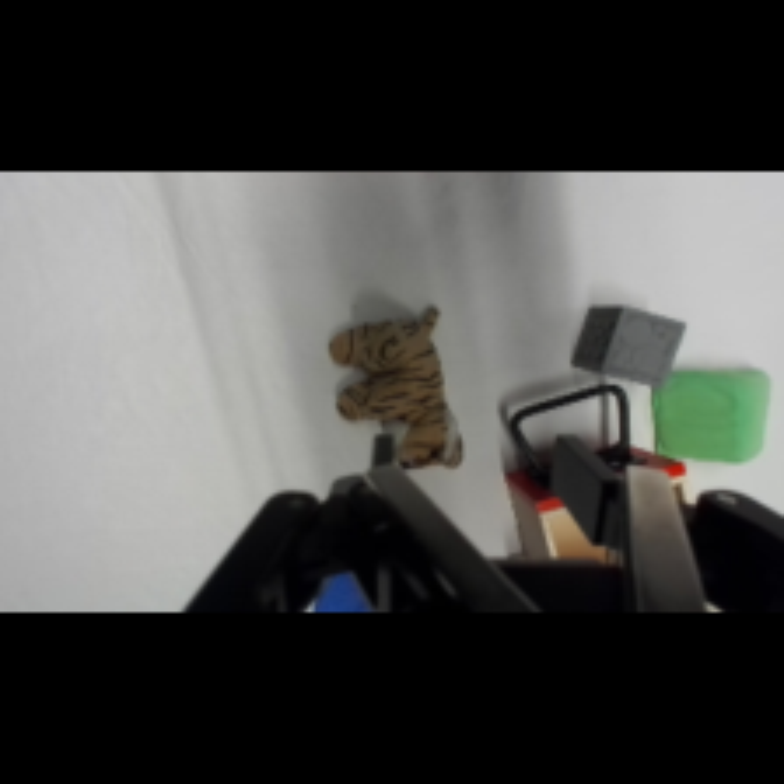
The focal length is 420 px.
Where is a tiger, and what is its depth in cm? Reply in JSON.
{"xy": [400, 390], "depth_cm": 33.0}
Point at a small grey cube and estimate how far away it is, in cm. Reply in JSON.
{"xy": [628, 341], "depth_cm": 33.9}
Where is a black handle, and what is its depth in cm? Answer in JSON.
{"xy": [568, 418], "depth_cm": 39.9}
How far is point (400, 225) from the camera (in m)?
0.363
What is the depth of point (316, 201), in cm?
35.6
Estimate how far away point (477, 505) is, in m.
0.411
